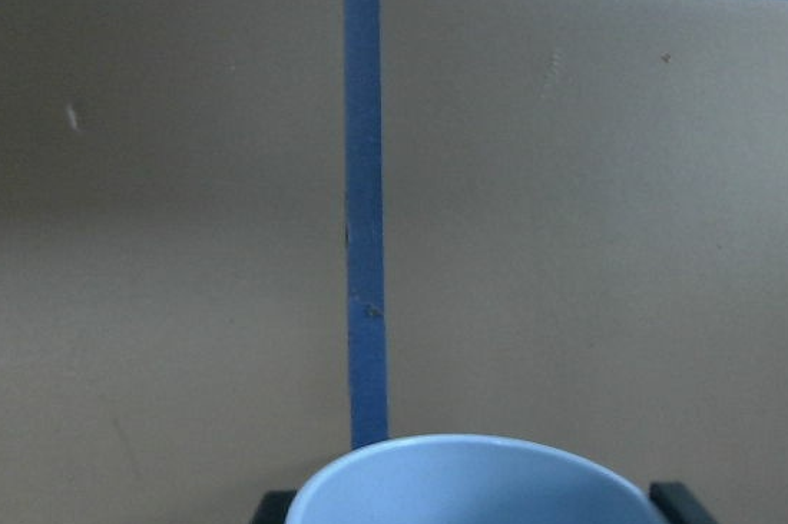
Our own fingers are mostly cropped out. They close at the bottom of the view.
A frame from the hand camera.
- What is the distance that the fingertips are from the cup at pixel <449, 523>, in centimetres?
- That's about 0.7 centimetres.
